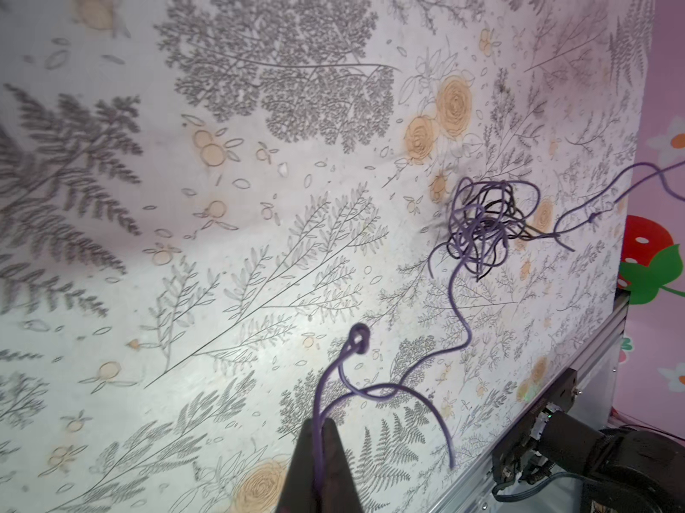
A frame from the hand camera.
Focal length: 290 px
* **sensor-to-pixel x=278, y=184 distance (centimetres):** 15.8
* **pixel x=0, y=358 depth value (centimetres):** 10.4
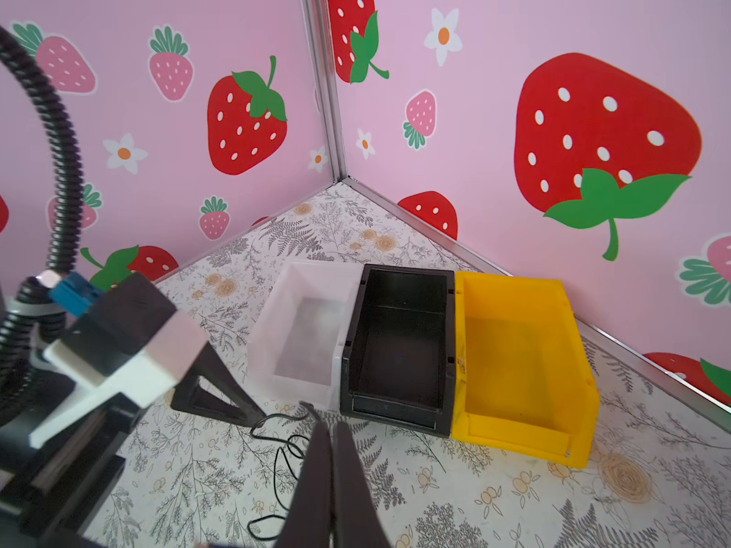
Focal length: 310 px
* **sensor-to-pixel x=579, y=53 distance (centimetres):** 33.3
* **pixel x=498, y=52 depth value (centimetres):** 38.7
